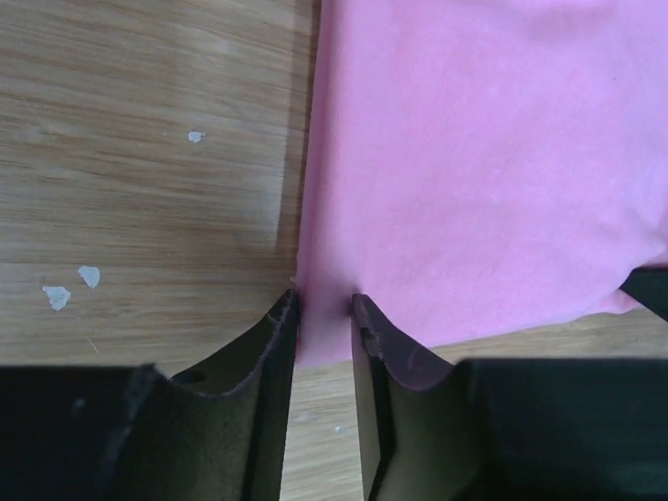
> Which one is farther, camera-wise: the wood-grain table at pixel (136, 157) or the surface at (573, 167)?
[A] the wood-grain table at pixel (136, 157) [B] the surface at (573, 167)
B
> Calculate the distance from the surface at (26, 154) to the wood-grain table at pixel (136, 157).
26 millimeters
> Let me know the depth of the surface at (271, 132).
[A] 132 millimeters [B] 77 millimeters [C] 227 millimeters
A
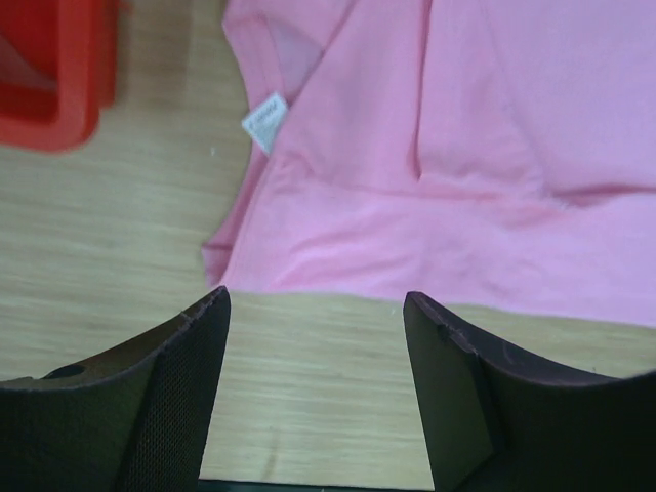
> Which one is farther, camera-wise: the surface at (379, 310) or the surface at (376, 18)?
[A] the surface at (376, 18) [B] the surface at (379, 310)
B
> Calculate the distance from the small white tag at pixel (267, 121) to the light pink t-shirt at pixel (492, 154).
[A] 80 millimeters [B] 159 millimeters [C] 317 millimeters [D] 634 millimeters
B
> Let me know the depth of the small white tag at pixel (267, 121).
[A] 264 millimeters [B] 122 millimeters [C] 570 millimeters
A
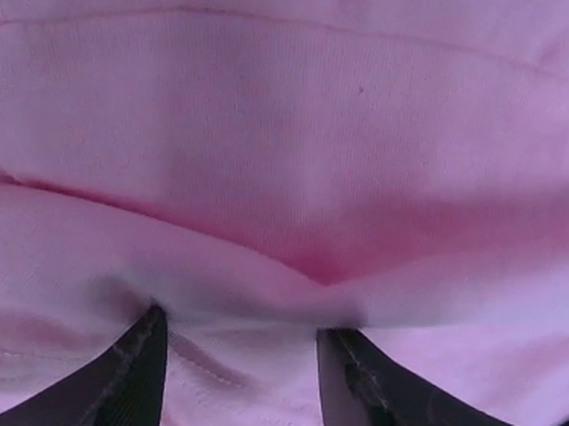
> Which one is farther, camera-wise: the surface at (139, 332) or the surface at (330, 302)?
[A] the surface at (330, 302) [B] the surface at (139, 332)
A
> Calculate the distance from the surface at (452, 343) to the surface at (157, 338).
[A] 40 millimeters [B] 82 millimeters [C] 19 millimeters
B
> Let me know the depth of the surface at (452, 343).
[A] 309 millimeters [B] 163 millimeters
B
